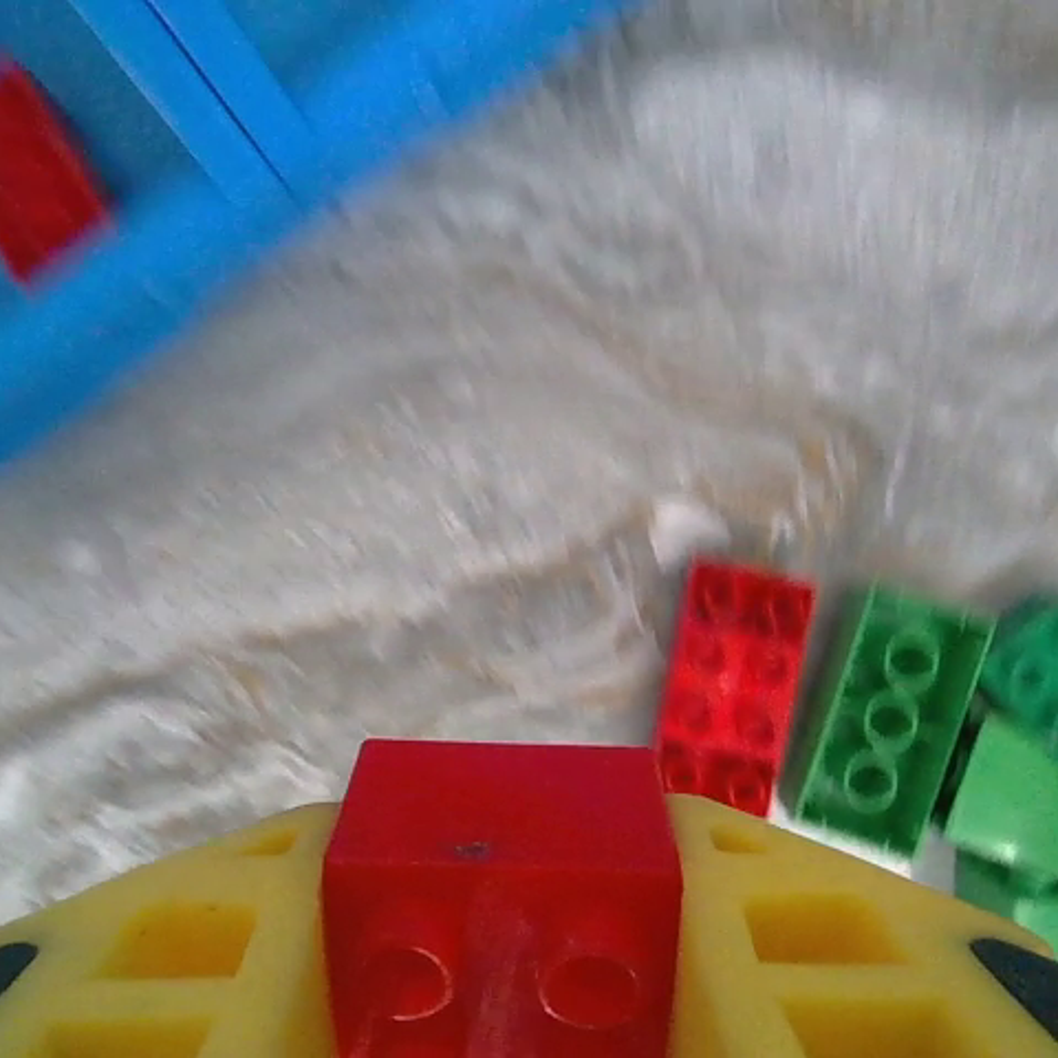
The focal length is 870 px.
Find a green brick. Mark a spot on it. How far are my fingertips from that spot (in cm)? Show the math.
Where the fingertips would meet: at (494, 855), depth: about 9.3 cm
Green brick: at (891, 699), depth: about 21.6 cm
Ahead = object depth - fingertip depth = 21.6 - 9.3 = 12.3 cm
Right of the fingertips: about 10.1 cm
Down from the fingertips: about 0.7 cm
Distance = sqrt(ahead^2 + right^2 + down^2) = sqrt(12.3^2 + 10.1^2 + 0.7^2) = 15.9 cm
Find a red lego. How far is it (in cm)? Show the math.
Pixel: (503, 882)
Opposite edges: (325, 899), (679, 899)
Apparent span = 679 - 325 = 354 px
Physical span: about 2.9 cm
Distance = focal length * physical span / apparent span = 870 * 2.9 / 354 = 7.1 cm
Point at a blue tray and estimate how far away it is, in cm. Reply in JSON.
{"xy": [219, 120], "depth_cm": 18.5}
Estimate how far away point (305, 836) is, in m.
0.082
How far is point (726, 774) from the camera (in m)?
0.223
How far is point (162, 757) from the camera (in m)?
0.258
